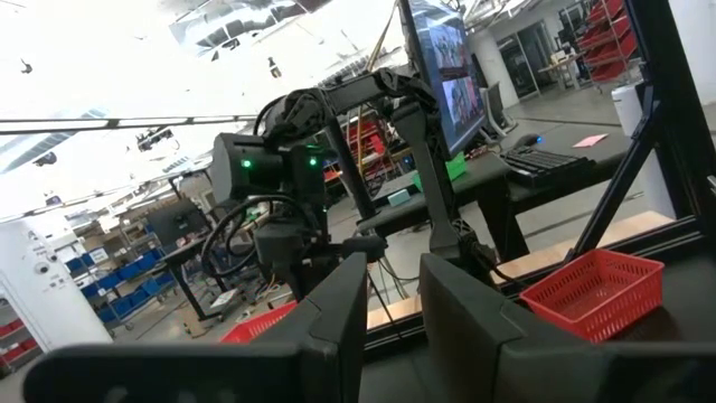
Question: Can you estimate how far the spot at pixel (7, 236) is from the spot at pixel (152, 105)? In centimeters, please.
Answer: 229.6 centimeters

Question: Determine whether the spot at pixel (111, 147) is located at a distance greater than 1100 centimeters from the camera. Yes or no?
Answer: No

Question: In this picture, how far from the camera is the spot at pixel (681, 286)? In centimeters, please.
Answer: 48.8 centimeters

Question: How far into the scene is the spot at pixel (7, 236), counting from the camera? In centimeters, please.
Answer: 425.6 centimeters

